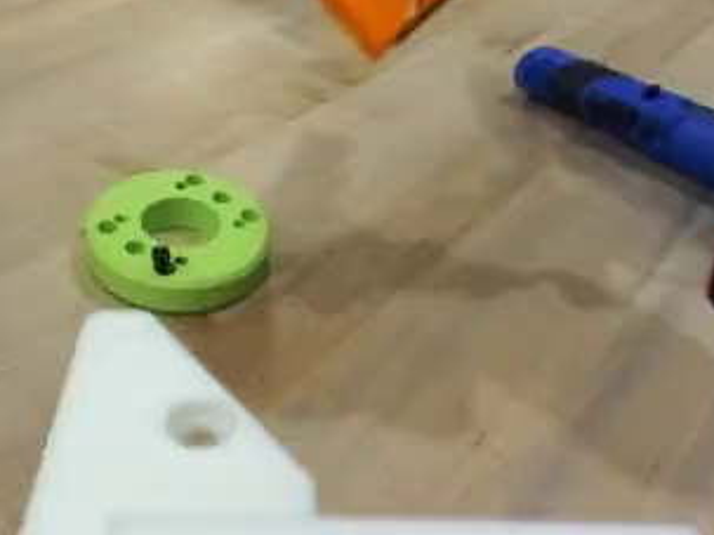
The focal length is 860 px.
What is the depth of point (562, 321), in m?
0.428
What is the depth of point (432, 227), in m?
0.472
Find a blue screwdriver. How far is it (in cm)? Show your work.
Pixel: (705, 142)
Edges: (675, 170), (702, 107)
Size in pixels = √((702 - 675)² + (170 - 107)²) = 69 px
True size ≈ 4.2 cm
Distance = focal length · true size / size in pixels = 860 · 4.2 / 69 = 52.3 cm
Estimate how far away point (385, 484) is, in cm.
33.7
